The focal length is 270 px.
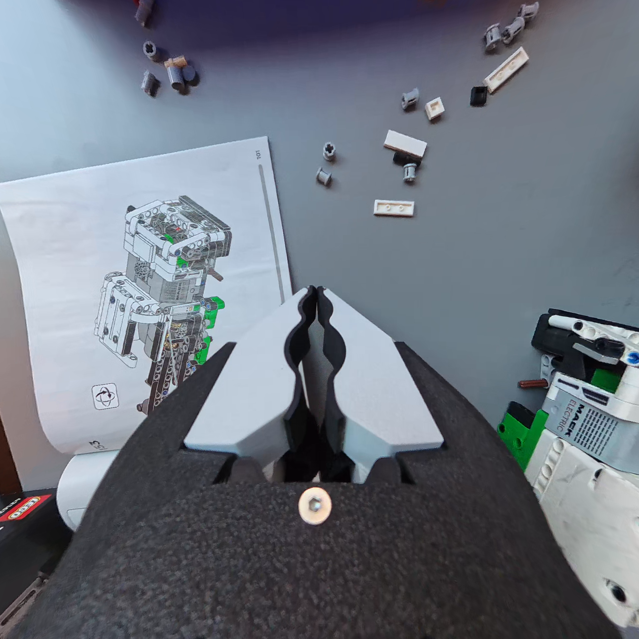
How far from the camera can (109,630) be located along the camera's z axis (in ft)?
0.12

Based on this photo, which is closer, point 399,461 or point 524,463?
point 399,461

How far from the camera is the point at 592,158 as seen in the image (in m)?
0.16

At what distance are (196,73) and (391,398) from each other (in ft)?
0.67

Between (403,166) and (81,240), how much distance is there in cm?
20.9

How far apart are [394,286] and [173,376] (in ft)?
0.51

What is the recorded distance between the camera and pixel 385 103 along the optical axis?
0.16 meters

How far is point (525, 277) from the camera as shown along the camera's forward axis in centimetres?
17.2

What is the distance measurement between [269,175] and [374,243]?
0.08 metres

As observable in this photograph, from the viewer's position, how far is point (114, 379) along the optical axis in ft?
0.57

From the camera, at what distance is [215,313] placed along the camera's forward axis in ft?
0.57

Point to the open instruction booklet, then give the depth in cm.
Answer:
(155,276), 17.3 cm

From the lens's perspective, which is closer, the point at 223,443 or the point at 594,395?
the point at 223,443

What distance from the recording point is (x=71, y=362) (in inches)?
6.88

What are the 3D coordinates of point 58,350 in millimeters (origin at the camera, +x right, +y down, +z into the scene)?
(-171, 20, 176)

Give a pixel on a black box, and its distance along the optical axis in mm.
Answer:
(24, 525), 175 mm

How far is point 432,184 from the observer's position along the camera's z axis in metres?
0.16

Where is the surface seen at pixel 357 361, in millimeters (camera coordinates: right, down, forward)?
(12, 14, 88)
